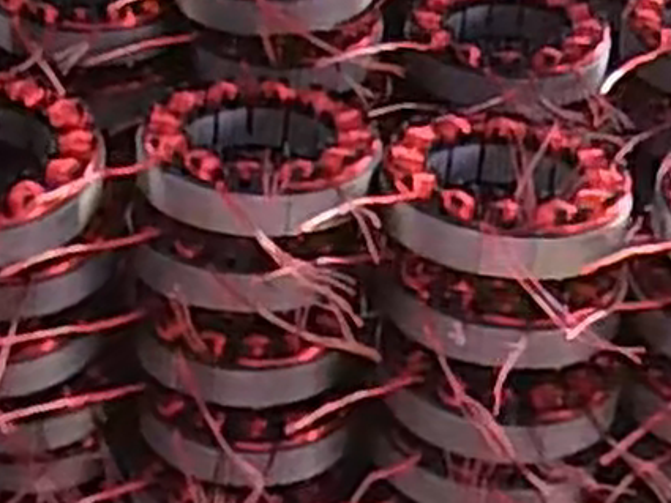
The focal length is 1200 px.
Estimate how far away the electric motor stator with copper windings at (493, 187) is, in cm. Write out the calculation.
Opposite edges: (382, 179), (633, 207)
Actual size ~ 9.1 cm
Size in the image = sqrt((633 - 382)**2 + (207 - 179)**2) = 253 px
Depth = focal length * actual size / size in the image = 1200 * 9.1 / 253 = 43.2 cm
